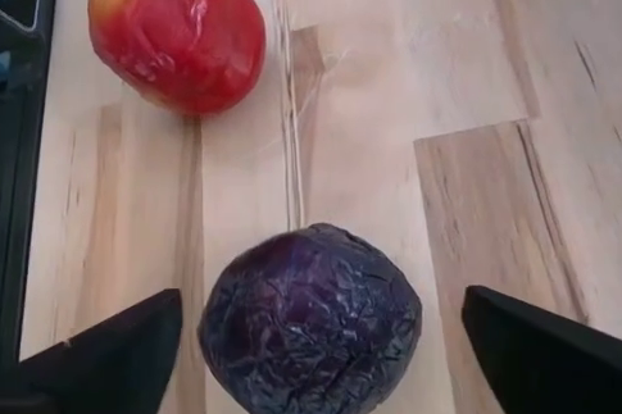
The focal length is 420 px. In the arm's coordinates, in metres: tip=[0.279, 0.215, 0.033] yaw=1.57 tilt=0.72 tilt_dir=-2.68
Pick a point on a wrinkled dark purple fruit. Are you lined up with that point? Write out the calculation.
Wrinkled dark purple fruit: at (309, 330)
Where the gripper would land if it went straight down: (332, 303)
Offset right in the picture ≈ -0.002 m
Offset up in the picture ≈ -0.007 m
Picture right, in the arm's axes = (cos(yaw), sin(yaw)) = (cos(1.57), sin(1.57)) = (0.001, 1.000)
Picture up, in the arm's axes = (-sin(yaw), cos(yaw)) = (-1.000, 0.001)
Move = offset right × picture right + offset up × picture up = -0.002 × (0.001, 1.000) + (-0.007) × (-1.000, 0.001) = (0.007, -0.002) m
Target = tip + move = (0.279, 0.215) + (0.007, -0.002) = (0.286, 0.213) m
Length of the move = √(0.007² + (-0.002)²) = 0.007 m
Lined up (within 0.02 m)? 0.007 < 0.02, so yes
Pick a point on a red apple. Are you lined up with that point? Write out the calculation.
Red apple: at (178, 48)
Where the gripper would land if it went straight down: (332, 303)
Offset right in the picture ≈ -0.049 m
Offset up in the picture ≈ 0.086 m
Picture right, in the arm's axes = (cos(yaw), sin(yaw)) = (cos(1.57), sin(1.57)) = (0.001, 1.000)
Picture up, in the arm's axes = (-sin(yaw), cos(yaw)) = (-1.000, 0.001)
Move = offset right × picture right + offset up × picture up = -0.049 × (0.001, 1.000) + 0.086 × (-1.000, 0.001) = (-0.086, -0.049) m
Target = tip + move = (0.279, 0.215) + (-0.086, -0.049) = (0.193, 0.166) m
Length of the move = √((-0.086)² + (-0.049)²) = 0.099 m
Lined up (within 0.02 m)? 0.099 ≥ 0.02, so no
